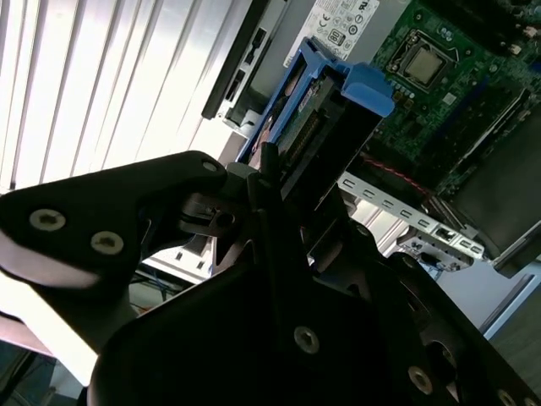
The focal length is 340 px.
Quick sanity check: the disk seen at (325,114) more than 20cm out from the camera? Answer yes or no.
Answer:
no
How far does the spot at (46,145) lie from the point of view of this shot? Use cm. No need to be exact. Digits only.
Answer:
48
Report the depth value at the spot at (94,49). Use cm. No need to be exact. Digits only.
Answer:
41
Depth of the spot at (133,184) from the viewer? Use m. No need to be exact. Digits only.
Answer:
0.09
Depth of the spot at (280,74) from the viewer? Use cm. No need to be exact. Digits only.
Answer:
27
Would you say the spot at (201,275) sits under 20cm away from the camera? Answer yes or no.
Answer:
no
